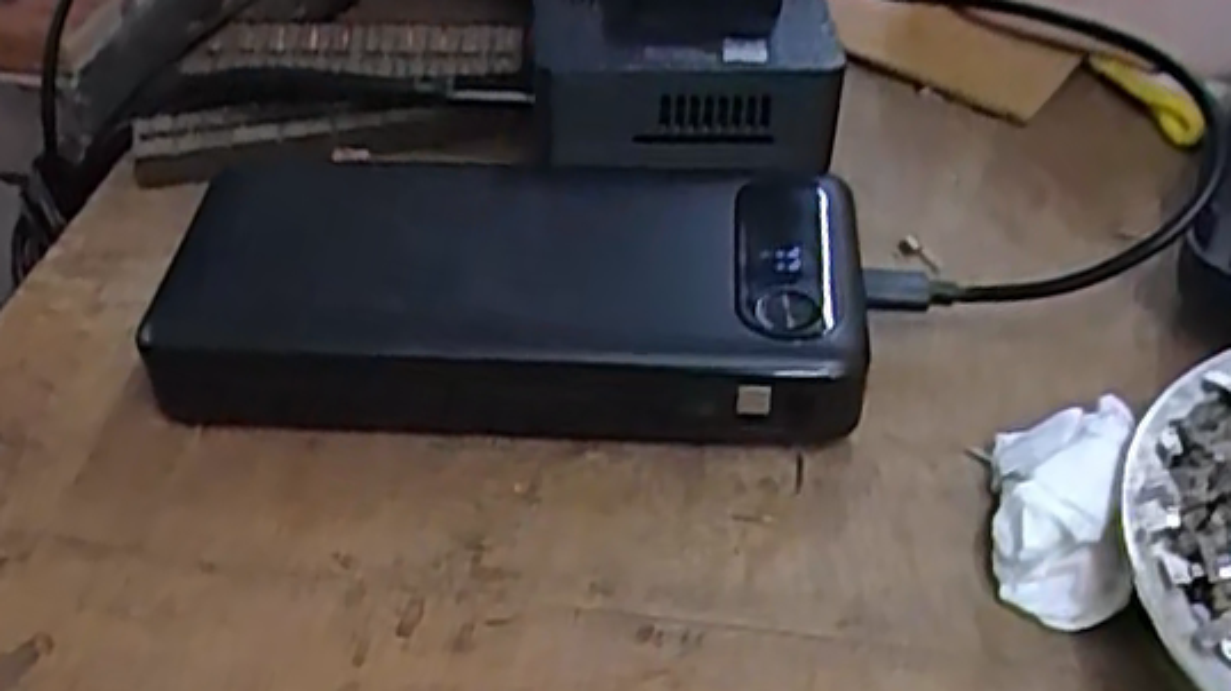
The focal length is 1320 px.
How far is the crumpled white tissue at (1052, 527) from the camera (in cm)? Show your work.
Opposite edges: (1069, 407), (1067, 632)
Physical size: about 4.3 cm
Size in pixels = sqrt((1069 - 1067)^2 + (632 - 407)^2) = 225 px
Depth = focal length * physical size / size in pixels = 1320 * 4.3 / 225 = 25.2 cm
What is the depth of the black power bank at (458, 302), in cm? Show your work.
Opposite edges: (145, 311), (870, 330)
Physical size: about 16.5 cm
Size in pixels = sqrt((870 - 145)^2 + (330 - 311)^2) = 725 px
Depth = focal length * physical size / size in pixels = 1320 * 16.5 / 725 = 30.0 cm
